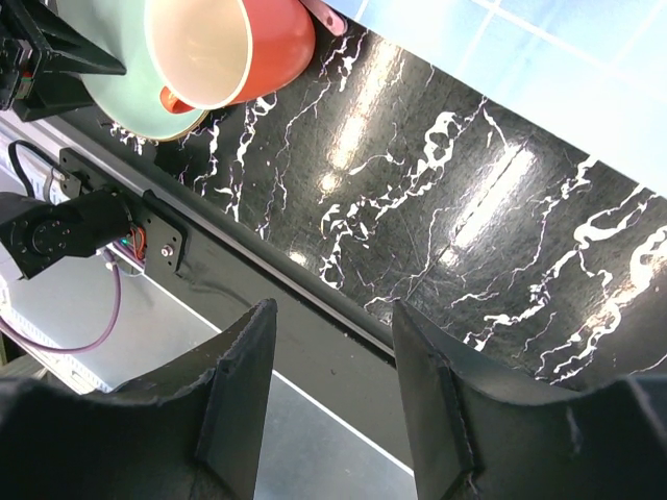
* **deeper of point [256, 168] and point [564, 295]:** point [256, 168]
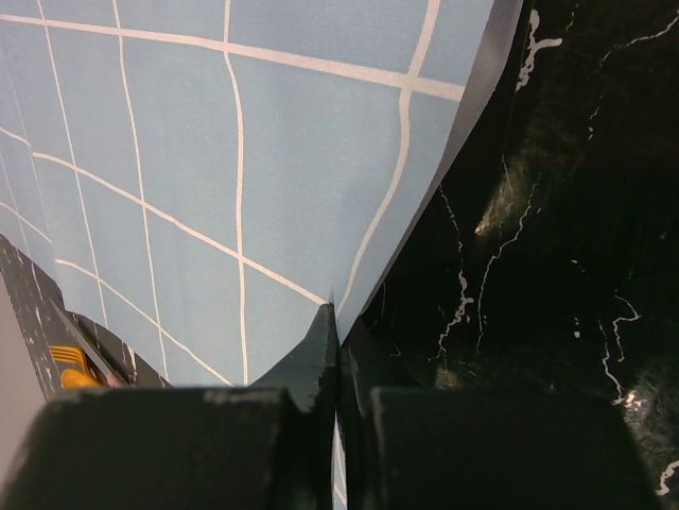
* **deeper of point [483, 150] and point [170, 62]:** point [170, 62]
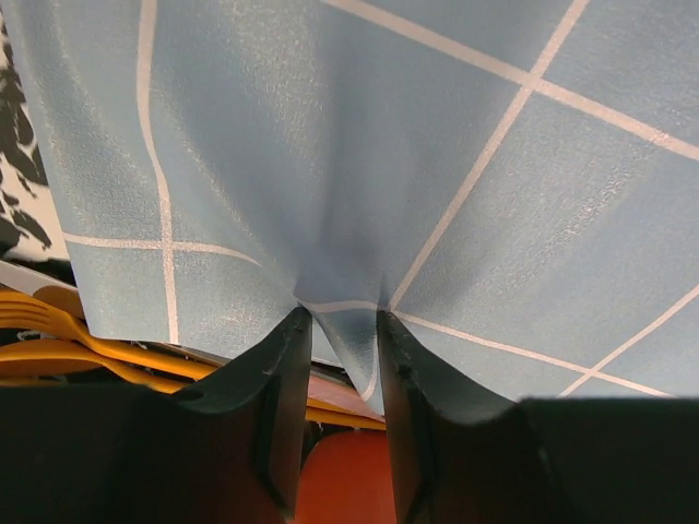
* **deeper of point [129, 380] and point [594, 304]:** point [129, 380]
